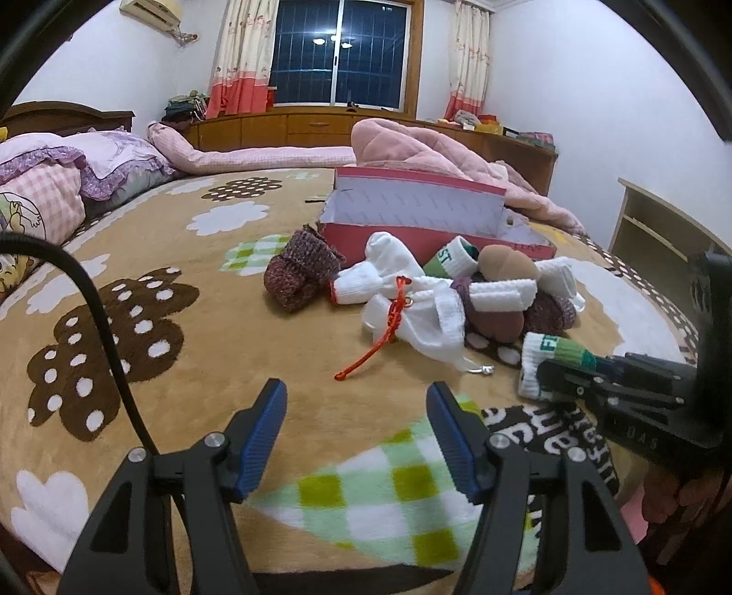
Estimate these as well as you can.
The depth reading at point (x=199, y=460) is 6 centimetres.
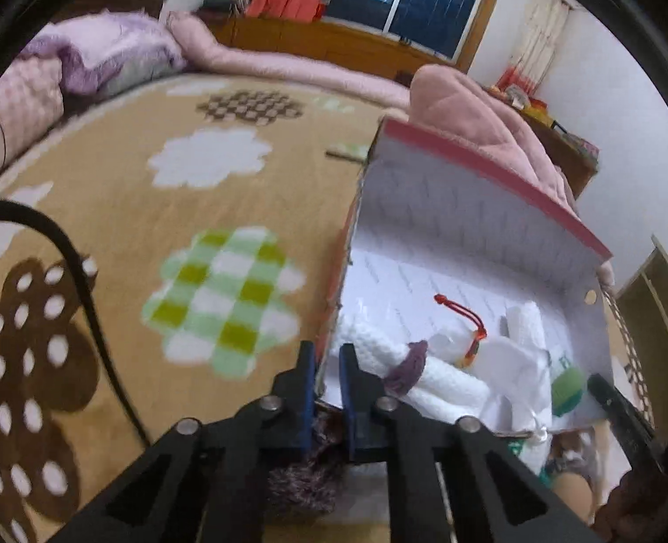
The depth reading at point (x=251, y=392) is 13 centimetres.
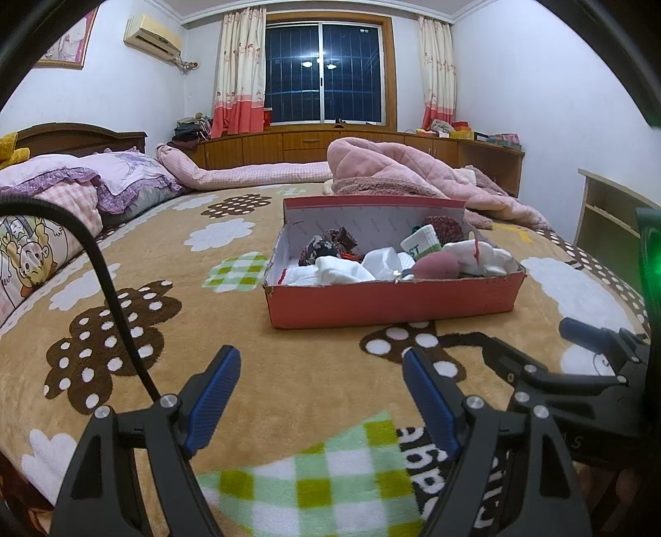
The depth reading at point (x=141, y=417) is 6 centimetres.
